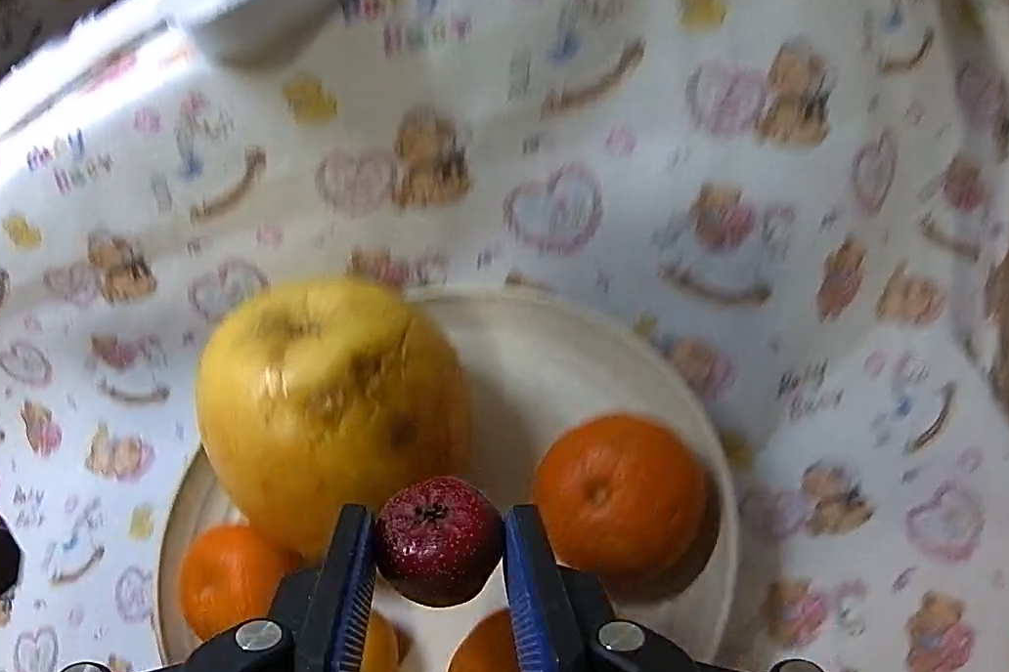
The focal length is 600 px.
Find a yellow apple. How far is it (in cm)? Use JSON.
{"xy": [332, 412], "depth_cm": 15.2}
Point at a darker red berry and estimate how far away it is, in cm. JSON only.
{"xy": [437, 554], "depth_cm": 11.3}
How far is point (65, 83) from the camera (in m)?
0.20
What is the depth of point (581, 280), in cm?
22.1
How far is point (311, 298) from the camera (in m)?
0.18
